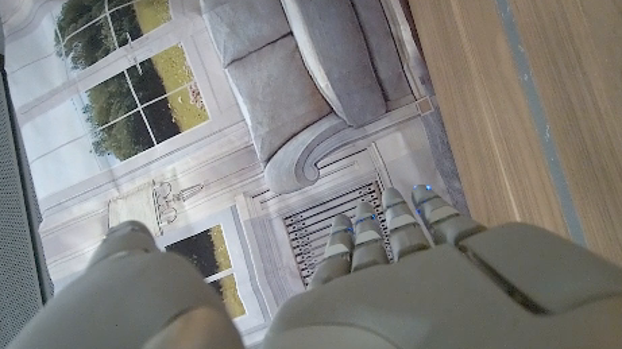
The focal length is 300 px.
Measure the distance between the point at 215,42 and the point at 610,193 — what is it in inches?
24.12

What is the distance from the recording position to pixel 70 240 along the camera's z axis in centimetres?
64.1

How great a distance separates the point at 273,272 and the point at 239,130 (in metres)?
0.27

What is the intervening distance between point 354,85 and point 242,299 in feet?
1.39

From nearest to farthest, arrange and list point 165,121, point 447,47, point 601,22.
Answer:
point 601,22
point 447,47
point 165,121

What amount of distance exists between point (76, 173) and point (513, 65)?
2.564 ft

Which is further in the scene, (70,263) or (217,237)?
(70,263)

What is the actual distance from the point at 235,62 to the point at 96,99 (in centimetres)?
30.4

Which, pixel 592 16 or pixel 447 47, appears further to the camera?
pixel 447 47

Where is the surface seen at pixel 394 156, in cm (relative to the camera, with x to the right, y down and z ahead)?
(15.4, -2.8, 54.7)

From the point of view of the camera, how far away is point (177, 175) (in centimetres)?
62.2

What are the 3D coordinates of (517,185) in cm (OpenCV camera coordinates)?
(23.7, 1.2, 33.8)

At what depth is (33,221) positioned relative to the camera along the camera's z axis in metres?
1.31

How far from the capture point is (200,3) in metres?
0.62

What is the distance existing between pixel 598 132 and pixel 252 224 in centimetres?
49.2

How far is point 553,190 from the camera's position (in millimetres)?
272

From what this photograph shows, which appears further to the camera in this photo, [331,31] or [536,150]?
[331,31]

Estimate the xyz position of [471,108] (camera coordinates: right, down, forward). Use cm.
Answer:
(21.9, -8.2, 40.7)

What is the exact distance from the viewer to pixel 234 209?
1.914 ft

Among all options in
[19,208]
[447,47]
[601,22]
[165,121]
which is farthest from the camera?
[19,208]

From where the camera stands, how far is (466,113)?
43.3 centimetres

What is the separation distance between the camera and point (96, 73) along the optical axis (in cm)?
63.9

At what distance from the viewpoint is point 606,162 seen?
0.21 m
